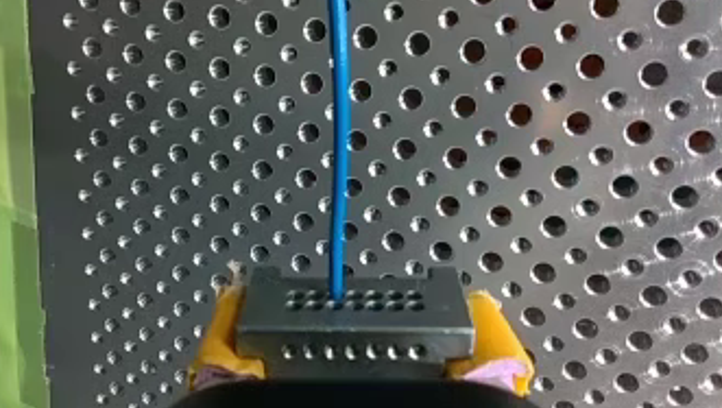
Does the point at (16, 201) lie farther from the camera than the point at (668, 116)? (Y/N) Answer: Y
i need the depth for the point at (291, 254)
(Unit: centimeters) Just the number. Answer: 29.0
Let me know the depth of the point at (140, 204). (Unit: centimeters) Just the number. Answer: 30.4
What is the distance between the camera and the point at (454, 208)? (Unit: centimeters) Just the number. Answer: 26.7
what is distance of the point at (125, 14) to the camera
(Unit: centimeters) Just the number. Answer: 27.2
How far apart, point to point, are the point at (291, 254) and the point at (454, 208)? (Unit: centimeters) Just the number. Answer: 7.6
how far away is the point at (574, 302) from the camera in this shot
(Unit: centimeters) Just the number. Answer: 26.2
